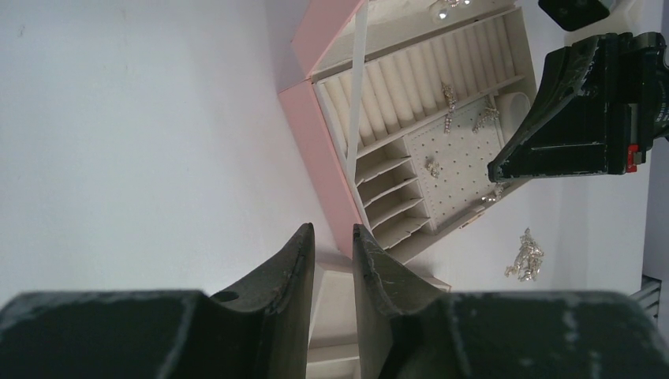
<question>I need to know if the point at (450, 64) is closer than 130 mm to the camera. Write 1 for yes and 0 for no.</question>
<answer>0</answer>
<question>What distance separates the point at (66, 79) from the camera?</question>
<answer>243 mm</answer>
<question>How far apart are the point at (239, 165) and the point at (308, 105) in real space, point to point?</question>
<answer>88 mm</answer>
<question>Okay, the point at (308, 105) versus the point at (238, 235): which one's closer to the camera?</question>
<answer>The point at (308, 105)</answer>
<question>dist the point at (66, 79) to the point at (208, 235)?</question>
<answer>156 mm</answer>
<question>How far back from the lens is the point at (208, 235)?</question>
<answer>299 mm</answer>
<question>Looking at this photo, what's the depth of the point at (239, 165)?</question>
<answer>303 mm</answer>
